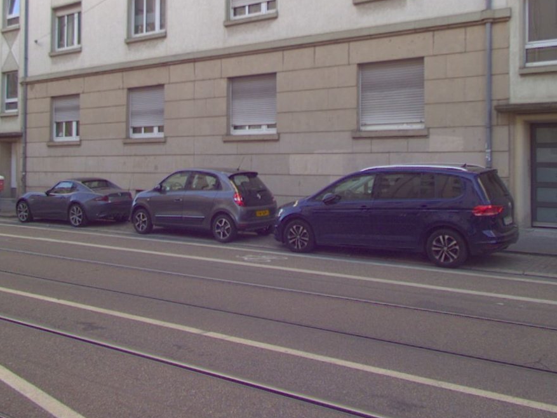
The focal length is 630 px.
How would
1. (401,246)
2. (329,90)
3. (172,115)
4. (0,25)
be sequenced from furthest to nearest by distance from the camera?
1. (0,25)
2. (172,115)
3. (329,90)
4. (401,246)

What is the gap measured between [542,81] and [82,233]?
10955mm

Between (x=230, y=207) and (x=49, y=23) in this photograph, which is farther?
(x=49, y=23)

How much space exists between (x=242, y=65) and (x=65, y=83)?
7.92m

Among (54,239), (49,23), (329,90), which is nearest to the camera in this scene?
(54,239)

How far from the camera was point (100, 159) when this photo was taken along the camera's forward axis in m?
21.0

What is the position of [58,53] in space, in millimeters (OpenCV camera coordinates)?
(-8024, -5459, 22099)

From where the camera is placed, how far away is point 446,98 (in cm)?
1450

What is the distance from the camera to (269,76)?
56.7 feet

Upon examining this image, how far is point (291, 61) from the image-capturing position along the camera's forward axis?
16698 mm

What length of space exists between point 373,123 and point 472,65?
107 inches

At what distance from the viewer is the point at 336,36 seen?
51.9 feet

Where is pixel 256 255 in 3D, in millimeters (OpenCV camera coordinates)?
(-412, 810, 11542)

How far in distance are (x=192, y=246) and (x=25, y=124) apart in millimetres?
13433

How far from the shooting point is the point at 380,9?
50.0ft

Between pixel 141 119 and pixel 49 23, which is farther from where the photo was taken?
pixel 49 23

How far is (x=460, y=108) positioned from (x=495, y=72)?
1.04 m

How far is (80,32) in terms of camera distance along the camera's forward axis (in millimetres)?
21280

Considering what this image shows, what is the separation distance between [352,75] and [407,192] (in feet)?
16.9

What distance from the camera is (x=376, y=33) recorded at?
15.2 metres

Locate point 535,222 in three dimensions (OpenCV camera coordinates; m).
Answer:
(5.43, 0.24, 14.14)

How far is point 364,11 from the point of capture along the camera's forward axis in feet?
50.8

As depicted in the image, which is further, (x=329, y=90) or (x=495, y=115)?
(x=329, y=90)
